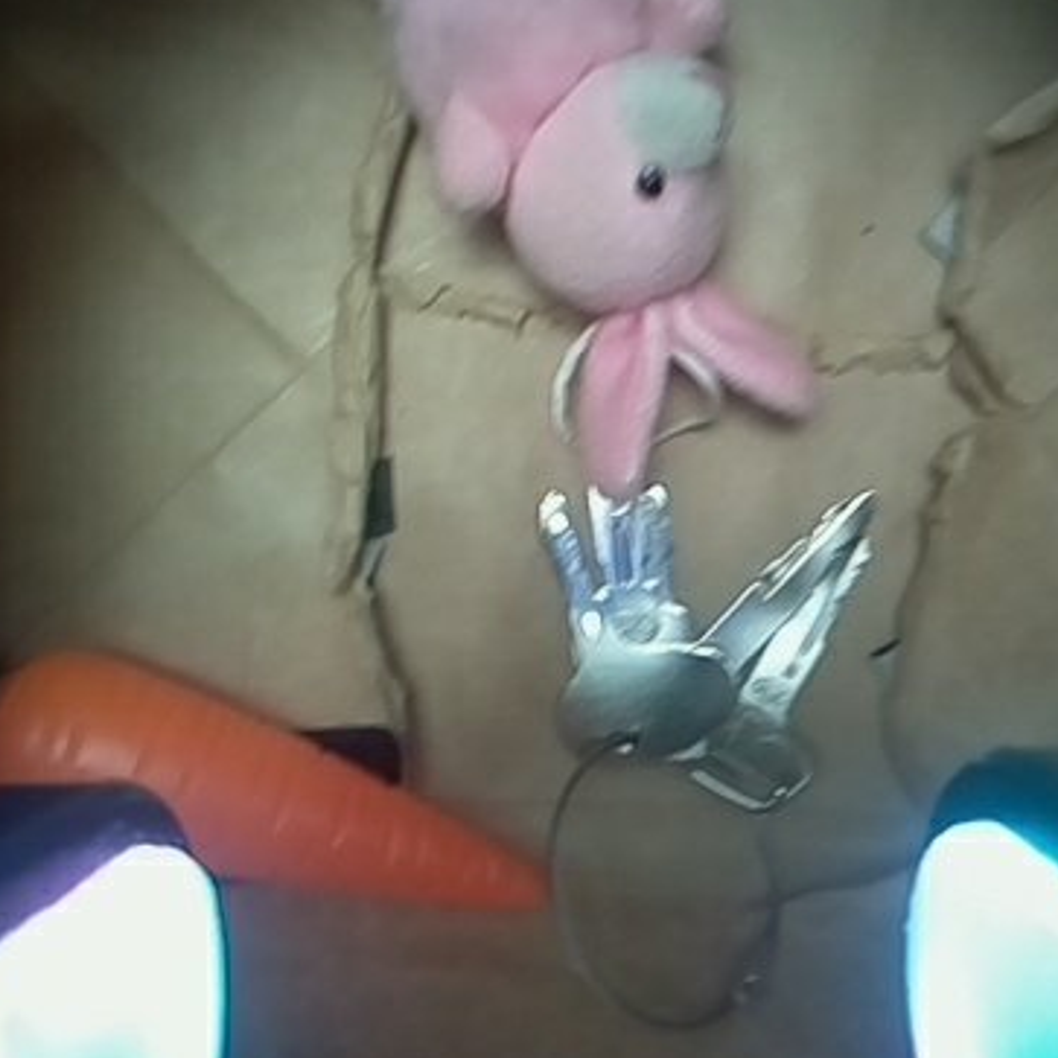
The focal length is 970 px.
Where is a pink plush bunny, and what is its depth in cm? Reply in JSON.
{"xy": [569, 100], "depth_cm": 13.8}
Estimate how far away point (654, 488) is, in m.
0.175
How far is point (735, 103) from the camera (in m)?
0.165
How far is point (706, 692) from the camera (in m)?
0.176
